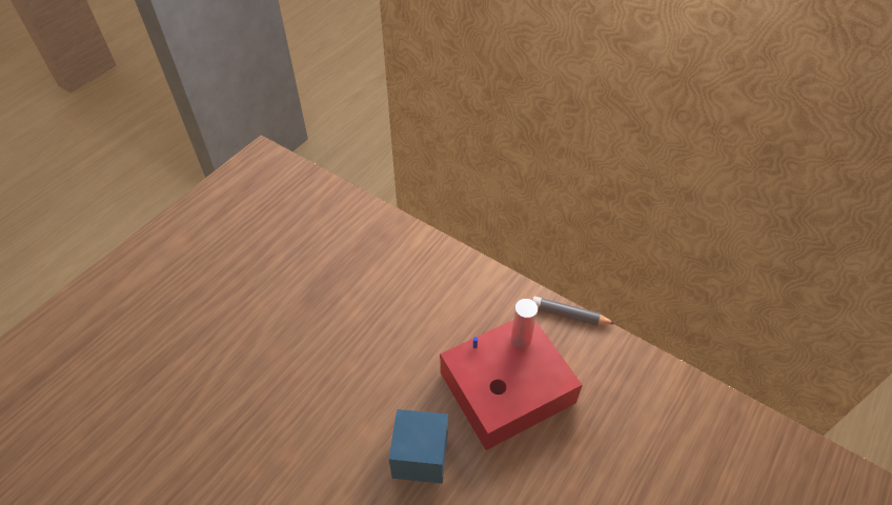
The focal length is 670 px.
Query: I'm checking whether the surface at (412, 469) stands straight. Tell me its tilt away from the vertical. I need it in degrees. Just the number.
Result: 0
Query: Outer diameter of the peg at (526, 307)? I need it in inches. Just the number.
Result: 1.0
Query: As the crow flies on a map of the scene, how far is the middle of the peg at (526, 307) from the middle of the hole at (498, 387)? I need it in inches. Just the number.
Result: 2.9
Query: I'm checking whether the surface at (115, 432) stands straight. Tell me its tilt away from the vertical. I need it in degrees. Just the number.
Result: 90
